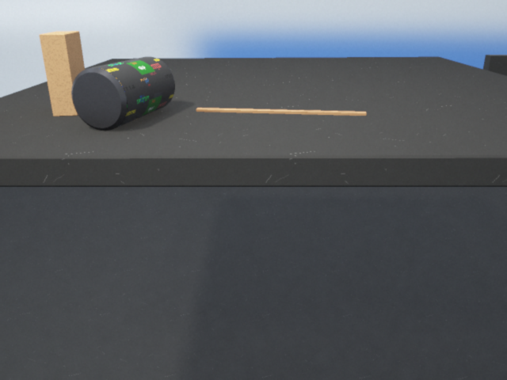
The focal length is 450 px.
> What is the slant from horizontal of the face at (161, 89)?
88°
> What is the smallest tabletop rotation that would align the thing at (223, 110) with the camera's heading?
82°
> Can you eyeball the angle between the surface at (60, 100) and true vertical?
0°
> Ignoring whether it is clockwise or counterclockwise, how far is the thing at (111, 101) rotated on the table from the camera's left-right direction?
74°
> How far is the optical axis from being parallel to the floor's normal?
68°
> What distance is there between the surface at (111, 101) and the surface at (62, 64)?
11.6 cm
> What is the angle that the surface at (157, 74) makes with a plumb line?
31°
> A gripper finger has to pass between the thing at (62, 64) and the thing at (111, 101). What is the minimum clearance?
4.0 cm
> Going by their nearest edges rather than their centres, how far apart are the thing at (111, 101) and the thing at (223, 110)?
3.4 cm
